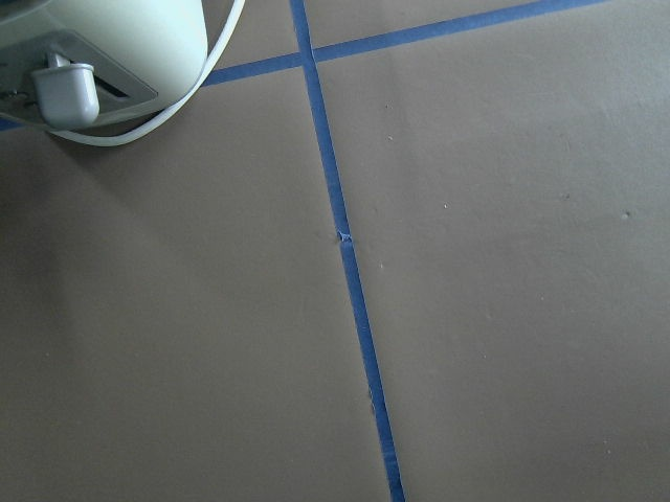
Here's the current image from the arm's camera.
Pixel <120, 296> has a depth from the camera of thirty-six centimetres.
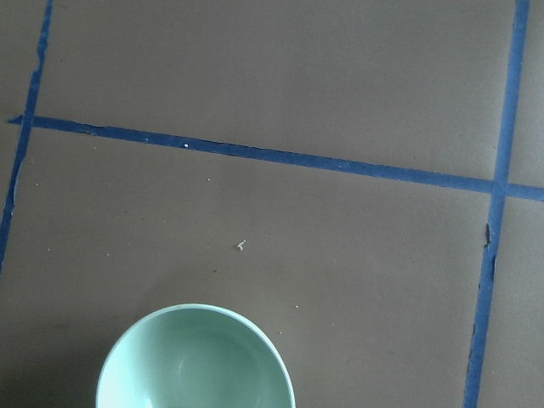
Pixel <274, 133> has a depth from the camera of thirty-two centimetres.
